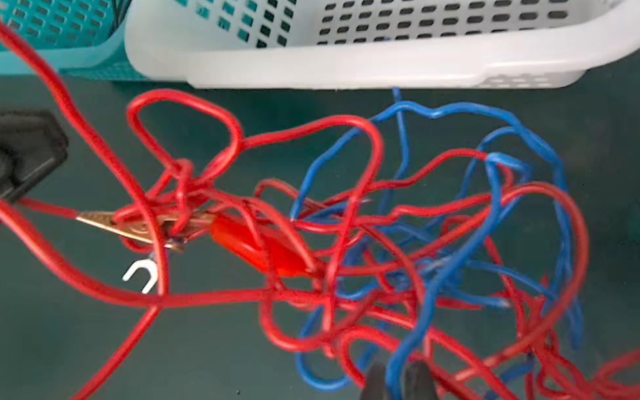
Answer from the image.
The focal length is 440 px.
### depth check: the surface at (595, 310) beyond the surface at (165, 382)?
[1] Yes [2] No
[2] No

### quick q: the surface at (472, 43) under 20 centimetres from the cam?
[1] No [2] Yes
[2] Yes

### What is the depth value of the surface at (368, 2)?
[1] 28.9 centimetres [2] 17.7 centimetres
[1] 28.9 centimetres

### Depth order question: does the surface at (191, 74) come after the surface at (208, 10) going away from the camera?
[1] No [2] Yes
[1] No

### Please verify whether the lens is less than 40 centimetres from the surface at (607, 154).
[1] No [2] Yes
[2] Yes

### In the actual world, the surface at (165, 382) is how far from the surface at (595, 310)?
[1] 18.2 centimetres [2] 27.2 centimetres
[2] 27.2 centimetres

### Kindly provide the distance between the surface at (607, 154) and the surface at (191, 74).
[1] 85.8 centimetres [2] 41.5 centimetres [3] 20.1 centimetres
[3] 20.1 centimetres

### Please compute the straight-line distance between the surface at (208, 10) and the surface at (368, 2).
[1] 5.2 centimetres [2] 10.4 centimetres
[2] 10.4 centimetres

